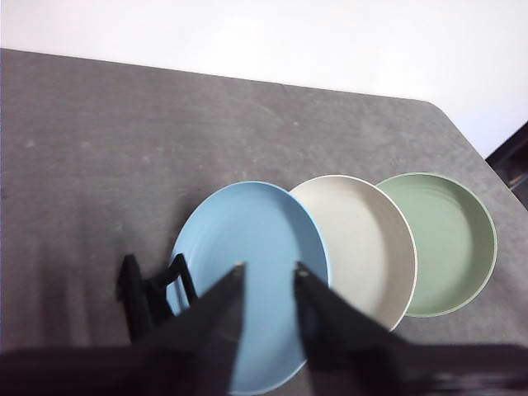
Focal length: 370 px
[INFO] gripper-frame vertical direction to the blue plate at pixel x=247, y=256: down
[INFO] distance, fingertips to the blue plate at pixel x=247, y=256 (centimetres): 27.8
